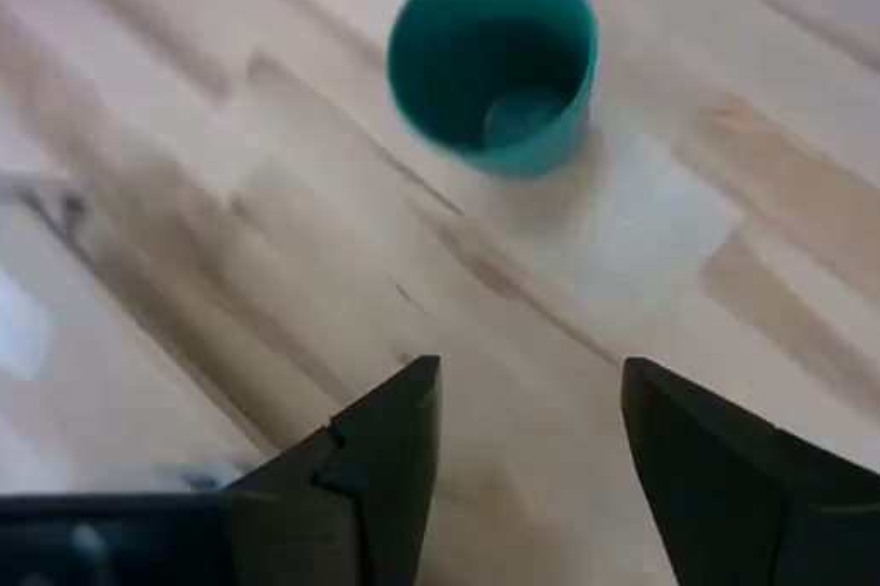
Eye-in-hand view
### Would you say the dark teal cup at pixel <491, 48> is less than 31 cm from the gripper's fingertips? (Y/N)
Y

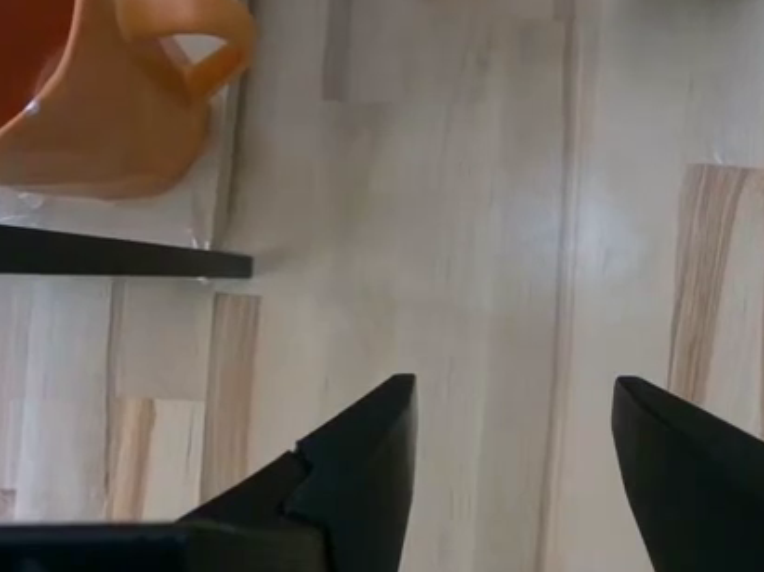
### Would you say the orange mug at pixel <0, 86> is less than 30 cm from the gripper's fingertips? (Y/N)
Y

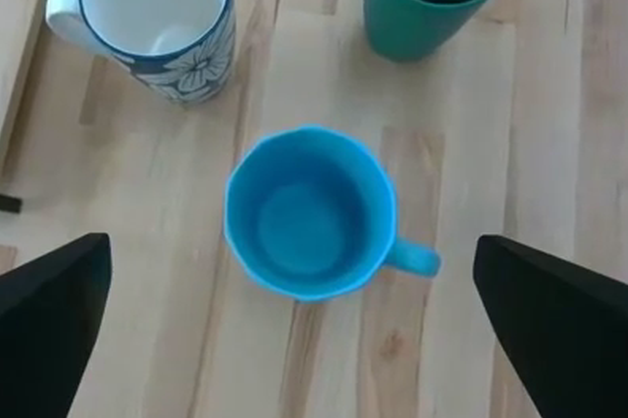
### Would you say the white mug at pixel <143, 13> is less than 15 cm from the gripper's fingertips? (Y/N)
N

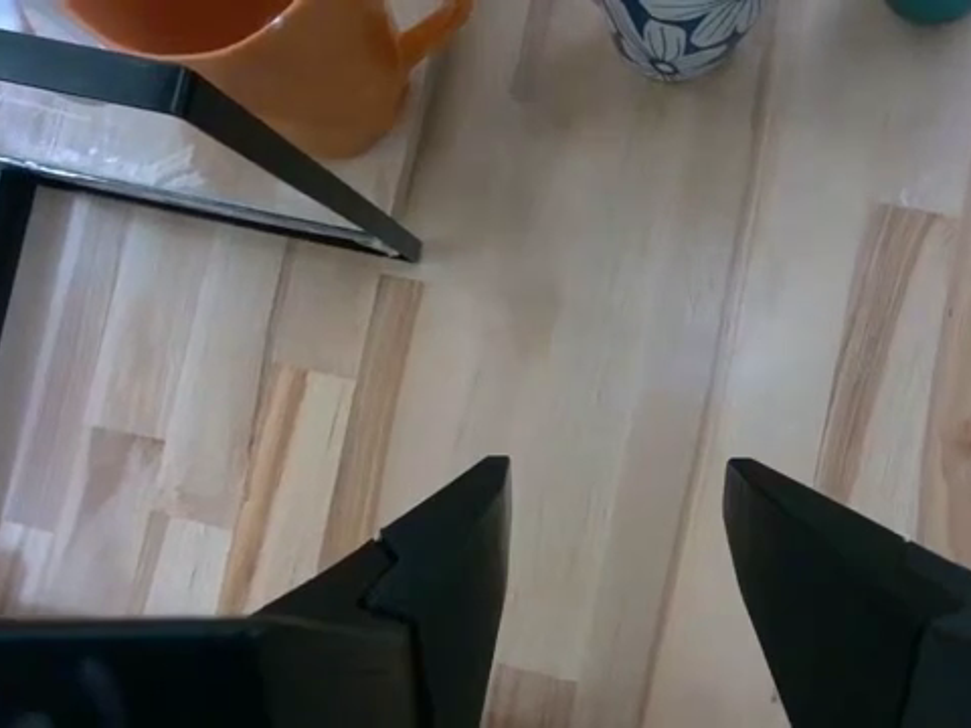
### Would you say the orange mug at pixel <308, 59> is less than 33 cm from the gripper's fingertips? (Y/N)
Y

